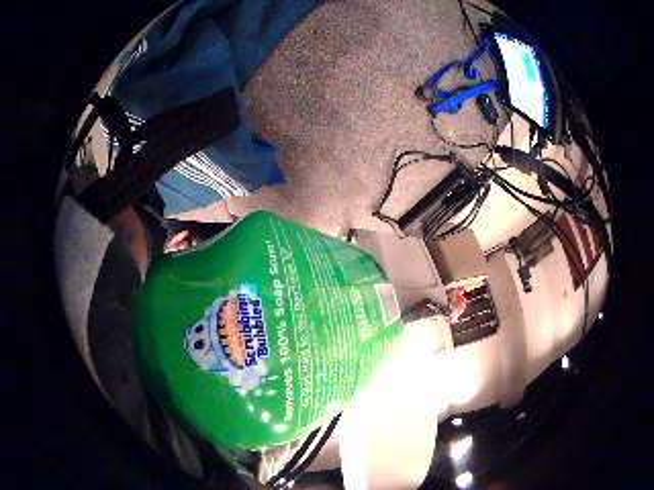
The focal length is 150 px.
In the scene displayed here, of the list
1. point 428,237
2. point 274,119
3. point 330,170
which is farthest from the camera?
point 428,237

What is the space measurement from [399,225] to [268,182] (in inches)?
9.25

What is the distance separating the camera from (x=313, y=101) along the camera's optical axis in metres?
0.119

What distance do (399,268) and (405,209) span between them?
0.625 meters

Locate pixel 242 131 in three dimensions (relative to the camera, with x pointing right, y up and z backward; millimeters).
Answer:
(-56, 66, -76)

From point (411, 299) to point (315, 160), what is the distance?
2.603 ft

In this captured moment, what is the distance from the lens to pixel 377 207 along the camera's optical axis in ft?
0.821

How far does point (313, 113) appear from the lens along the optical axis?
0.130 meters

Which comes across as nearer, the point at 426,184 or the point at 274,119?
the point at 274,119

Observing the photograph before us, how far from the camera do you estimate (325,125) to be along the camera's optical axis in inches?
5.59

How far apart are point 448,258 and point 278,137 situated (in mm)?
1238

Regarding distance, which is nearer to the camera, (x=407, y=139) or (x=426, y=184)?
(x=407, y=139)

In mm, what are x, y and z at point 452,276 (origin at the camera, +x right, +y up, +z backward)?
(821, -277, -856)

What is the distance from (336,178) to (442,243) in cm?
117.2

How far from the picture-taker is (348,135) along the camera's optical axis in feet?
0.505

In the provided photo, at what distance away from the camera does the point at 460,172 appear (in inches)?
7.18

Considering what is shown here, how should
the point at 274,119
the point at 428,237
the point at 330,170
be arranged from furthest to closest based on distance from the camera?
1. the point at 428,237
2. the point at 330,170
3. the point at 274,119

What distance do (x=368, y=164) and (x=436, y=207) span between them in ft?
0.464

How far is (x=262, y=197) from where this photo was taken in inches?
8.25

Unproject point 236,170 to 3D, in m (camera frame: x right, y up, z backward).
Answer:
(-0.092, 0.063, -0.126)

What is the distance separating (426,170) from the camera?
0.195 meters

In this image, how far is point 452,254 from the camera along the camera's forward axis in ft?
3.236

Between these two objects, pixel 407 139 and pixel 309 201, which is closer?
pixel 407 139
